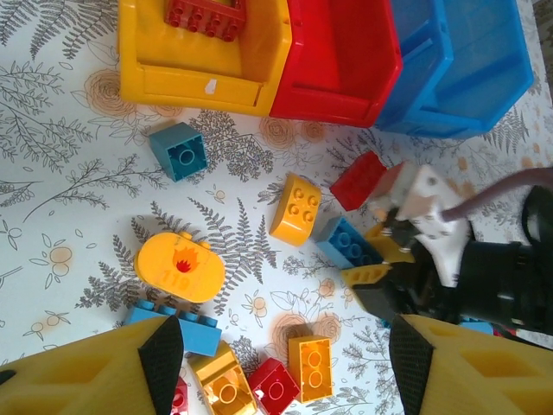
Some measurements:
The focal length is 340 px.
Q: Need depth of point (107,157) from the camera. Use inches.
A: about 10.0 inches
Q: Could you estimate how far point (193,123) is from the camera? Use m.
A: about 0.293 metres
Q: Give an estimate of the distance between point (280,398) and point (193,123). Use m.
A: about 0.238 metres
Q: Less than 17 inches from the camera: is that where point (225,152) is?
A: yes
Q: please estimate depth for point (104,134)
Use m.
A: about 0.256 metres
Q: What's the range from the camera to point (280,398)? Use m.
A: about 0.264 metres
